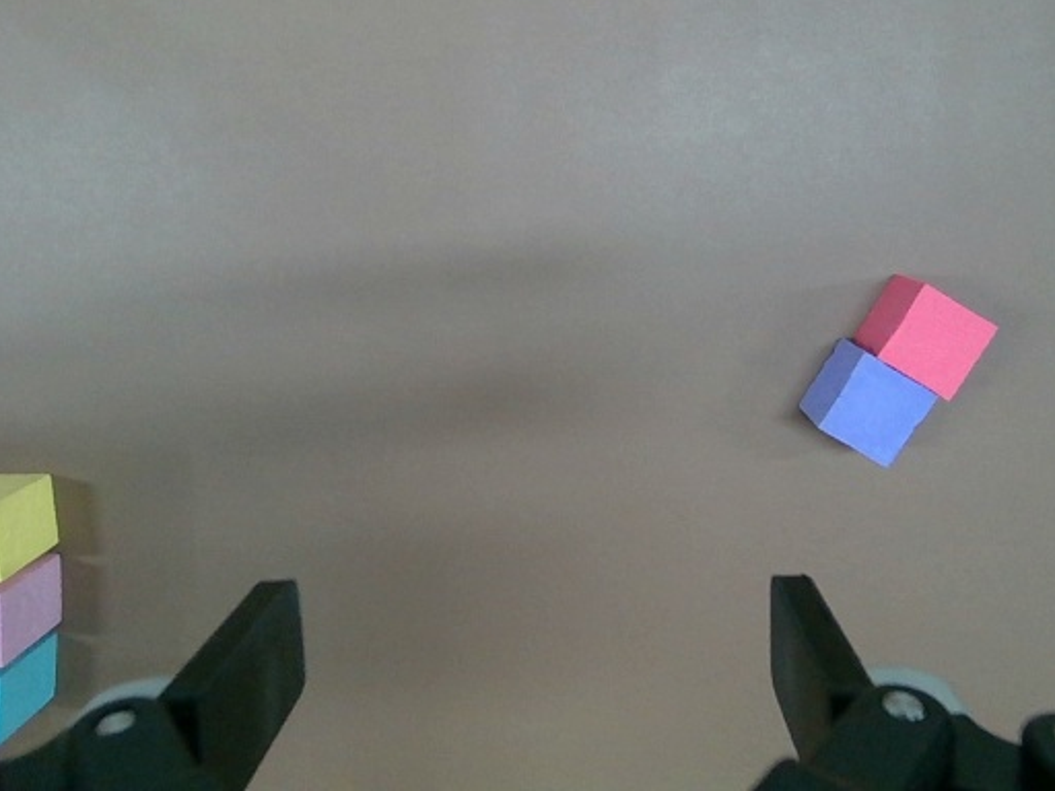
open gripper how much for the pink block at <917, 328>? Answer: Something like 0.075 m.
Before the grasp: does the purple block at <862, 400> fit within a 0.05 m grip aperture? Answer: no
